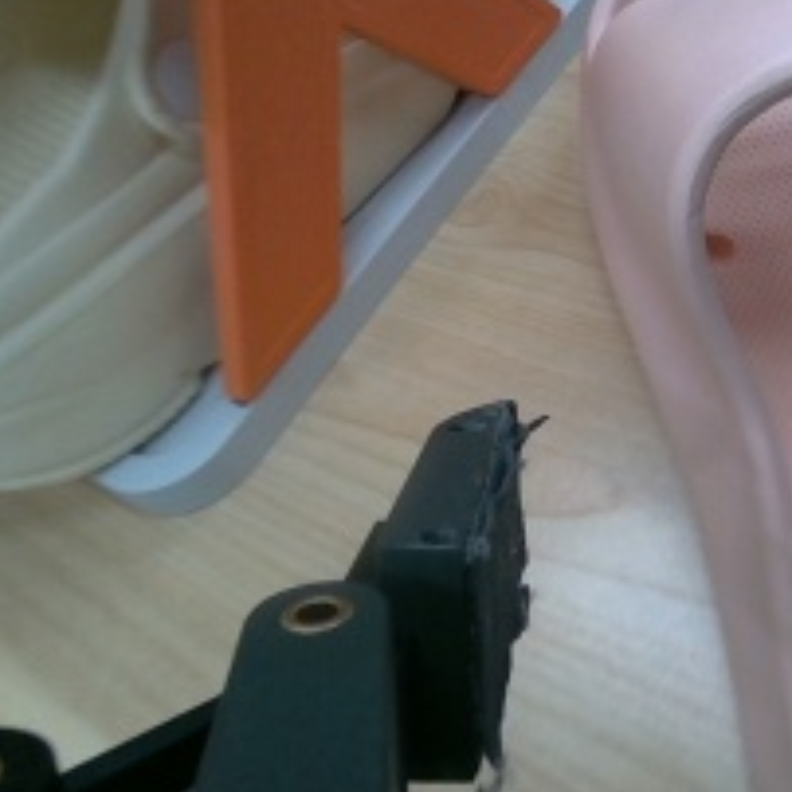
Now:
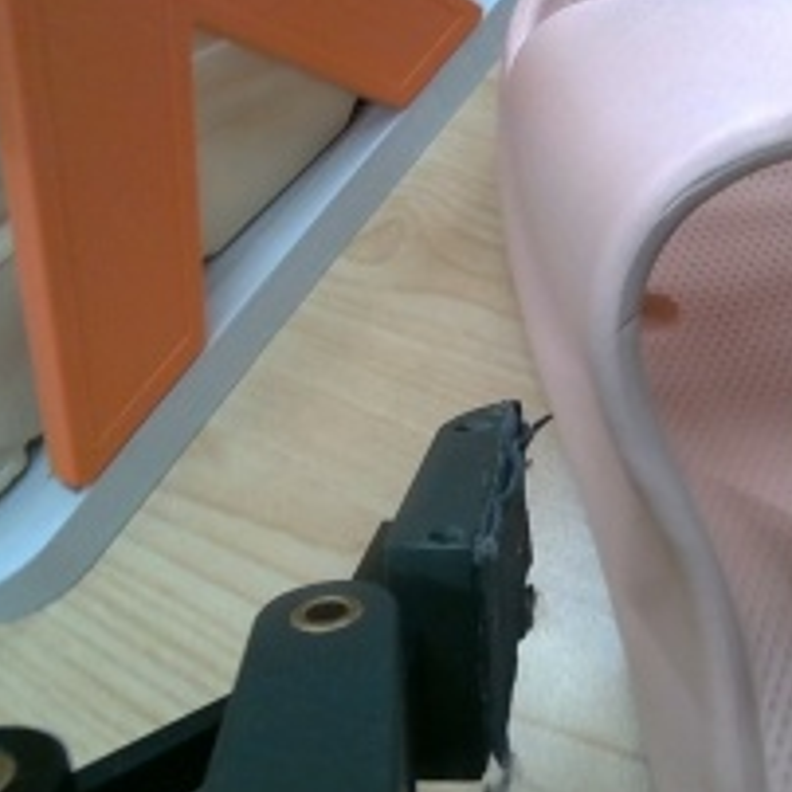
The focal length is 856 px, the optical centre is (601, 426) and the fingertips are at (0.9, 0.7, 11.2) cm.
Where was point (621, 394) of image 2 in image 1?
[700, 304]
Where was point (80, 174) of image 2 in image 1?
[260, 141]
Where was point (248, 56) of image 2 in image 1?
[378, 53]
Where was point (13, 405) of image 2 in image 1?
[196, 335]
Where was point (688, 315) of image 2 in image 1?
[742, 249]
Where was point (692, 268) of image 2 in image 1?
[744, 212]
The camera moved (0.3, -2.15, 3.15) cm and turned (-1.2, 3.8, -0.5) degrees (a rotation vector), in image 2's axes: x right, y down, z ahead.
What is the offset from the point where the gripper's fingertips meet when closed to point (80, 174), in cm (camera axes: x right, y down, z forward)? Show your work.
Same point in image 1: (260, 141)
Lens distortion: small
Corrected for the turn = (260, 141) rotated by (1.2, -3.8, 0.5) degrees = (192, 109)
Shift in x = 192 − 80 = 112 px
Pixels from centre = 192 − 601 = -409 px
Depth = (focal length × move right − pixels from centre × move ahead) / shift = (856 × 0.3 − (-409) × 3.15) / 112 = (256.8 − (-1288.35)) / 112 = 1545.15 / 112 = 13.8 cm
Right of the camera = (x − centre x) × depth / focal length = (80 − 601) × 13.8 / 856 = -8.4 cm
Down from the camera = (y − centre y) × depth / focal length = (174 − 426) × 13.8 / 856 = -4.1 cm
Offset = (right, down, depth) − fingertips = (-8.4, -4.1, 13.8) − (0.9, 0.7, 11.2) = (-9.3, -4.8, 2.6) cm
Between the fingers? no
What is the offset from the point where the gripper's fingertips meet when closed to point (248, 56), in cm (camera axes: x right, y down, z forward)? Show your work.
Same point in image 1: (378, 53)
Lens distortion: small
Corrected for the turn = (378, 53) rotated by (1.2, -3.8, 0.5) degrees = (317, 22)
Shift in x = 317 − 248 = 69 px
Pixels from centre = 317 − 601 = -284 px
Depth = (focal length × move right − pixels from centre × move ahead) / shift = (856 × 0.3 − (-284) × 3.15) / 69 = (256.8 − (-894.6)) / 69 = 1151.4 / 69 = 16.7 cm
Right of the camera = (x − centre x) × depth / focal length = (248 − 601) × 16.7 / 856 = -6.9 cm
Down from the camera = (y − centre y) × depth / focal length = (56 − 426) × 16.7 / 856 = -7.2 cm
Offset = (right, down, depth) − fingertips = (-6.9, -7.2, 16.7) − (0.9, 0.7, 11.2) = (-7.8, -7.9, 5.5) cm
Between the fingers? no
